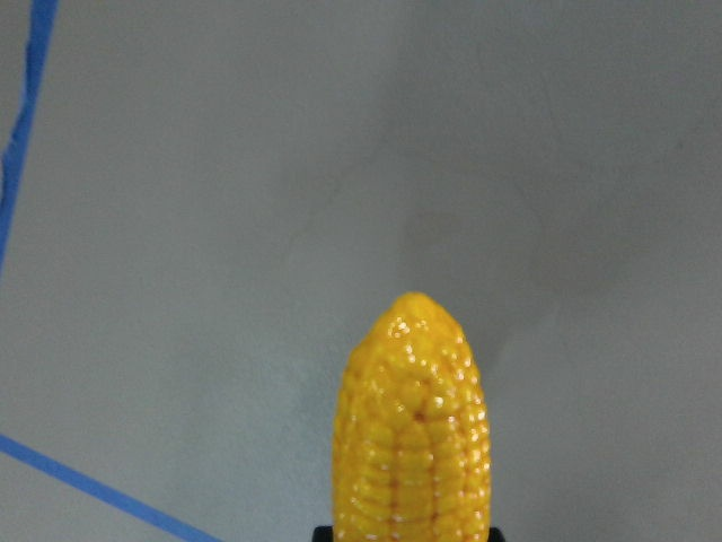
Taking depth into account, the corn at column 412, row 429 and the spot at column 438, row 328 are 3.0 centimetres apart.
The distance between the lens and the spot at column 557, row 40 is 17.9 centimetres.
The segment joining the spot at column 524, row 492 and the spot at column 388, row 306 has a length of 10.5 centimetres.
